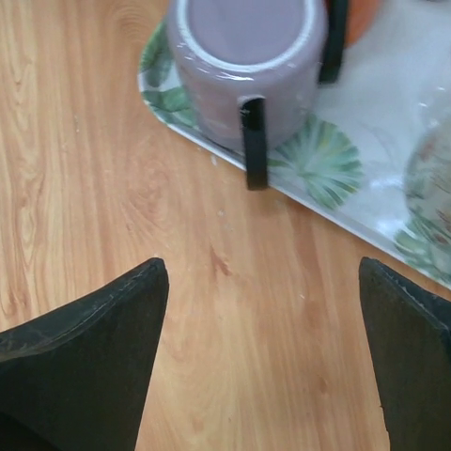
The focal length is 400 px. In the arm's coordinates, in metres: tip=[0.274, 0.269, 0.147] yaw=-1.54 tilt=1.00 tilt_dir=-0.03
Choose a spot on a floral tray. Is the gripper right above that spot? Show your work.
Floral tray: pixel (336, 169)
Spot straight below the gripper: (240, 272)
Error right in the picture ≈ 0.068 m
Error up in the picture ≈ 0.073 m
Picture right, in the arm's axes = (cos(yaw), sin(yaw)) = (cos(-1.54), sin(-1.54)) = (0.031, -1.000)
Picture up, in the arm's axes = (-sin(yaw), cos(yaw)) = (1.000, 0.031)
Move = error right · picture right + error up · picture up = 0.068 · (0.031, -1.000) + 0.073 · (1.000, 0.031) = (0.075, -0.066) m
Target = tip + move = (0.274, 0.269) + (0.075, -0.066) = (0.349, 0.203) m
Distance to move = √(0.075² + (-0.066)²) = 0.100 m
Lined up (within 0.02 m)? 0.100 ≥ 0.02, so no
